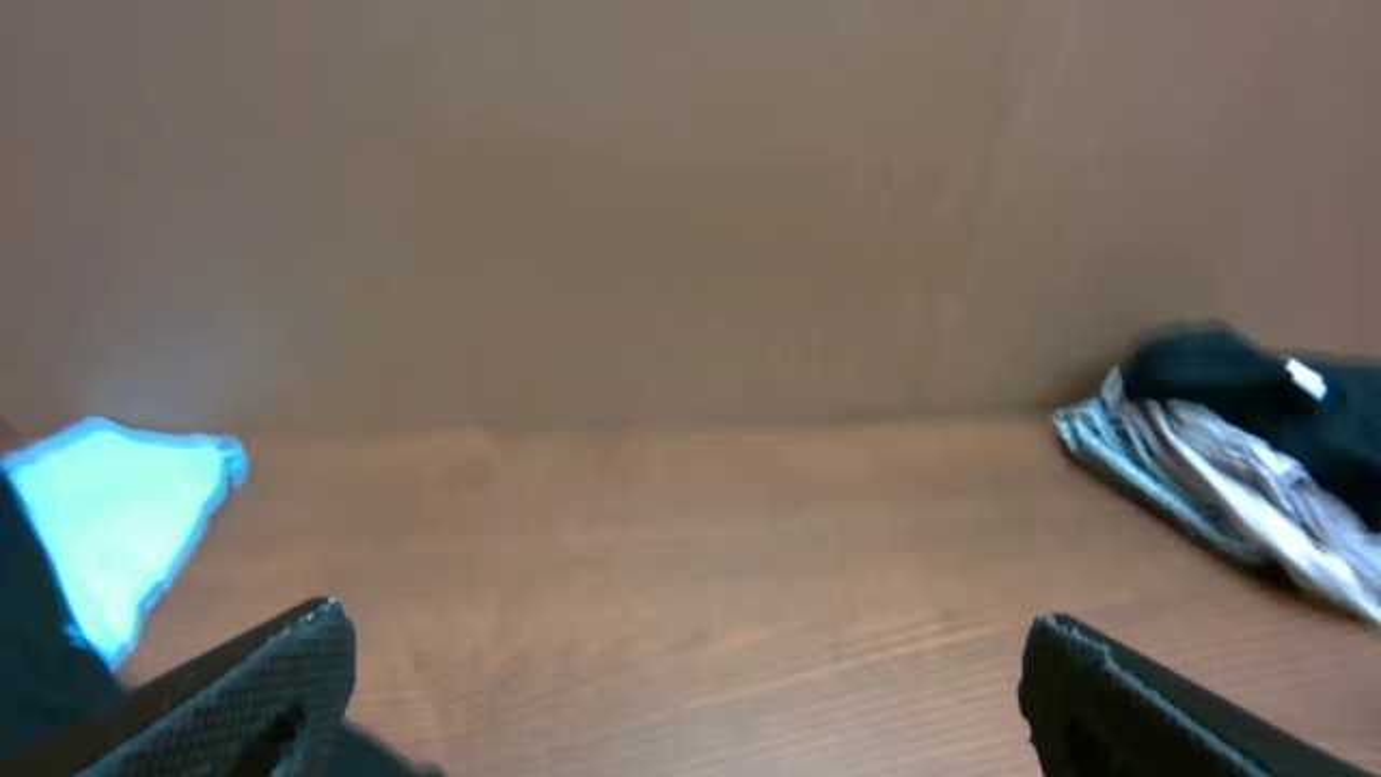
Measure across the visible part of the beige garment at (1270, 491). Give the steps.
Real size ≈ 6.2 cm
Opposite edges: (1239, 527), (1296, 462)
Size in pixels = sqrt((1296 - 1239)^2 + (527 - 462)^2) = 86 px
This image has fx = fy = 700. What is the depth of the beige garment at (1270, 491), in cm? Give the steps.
Depth = focal length * real size / size in pixels = 700 * 6.2 / 86 = 50.5 cm
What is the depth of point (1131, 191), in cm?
63.3
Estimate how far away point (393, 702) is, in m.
0.40
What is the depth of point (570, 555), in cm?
51.0
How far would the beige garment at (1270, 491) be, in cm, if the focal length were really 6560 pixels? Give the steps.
Depth = focal length * real size / size in pixels = 6560 * 6.2 / 86 = 472.9 cm
